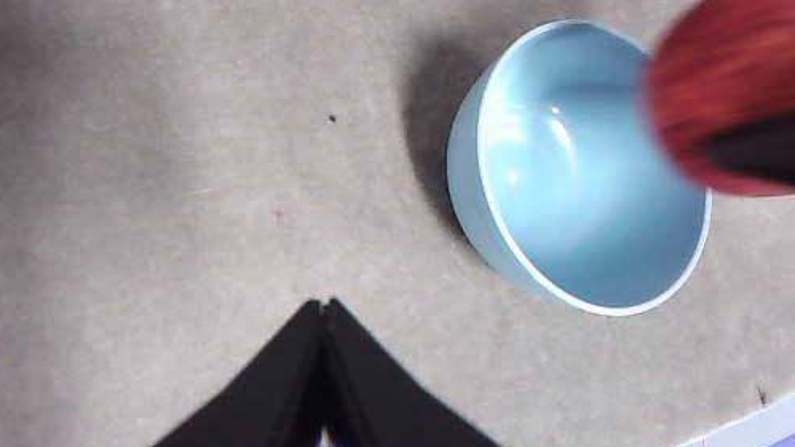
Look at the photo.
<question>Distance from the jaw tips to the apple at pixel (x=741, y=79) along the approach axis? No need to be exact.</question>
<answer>The apple at pixel (x=741, y=79) is 10 centimetres ahead.</answer>
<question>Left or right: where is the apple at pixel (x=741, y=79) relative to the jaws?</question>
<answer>The answer is right.</answer>
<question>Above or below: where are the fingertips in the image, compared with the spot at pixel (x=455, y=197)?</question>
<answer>In the image, the fingertips are below the spot at pixel (x=455, y=197).</answer>
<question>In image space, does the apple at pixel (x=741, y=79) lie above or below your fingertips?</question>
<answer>The apple at pixel (x=741, y=79) appears above the fingertips in the picture.</answer>
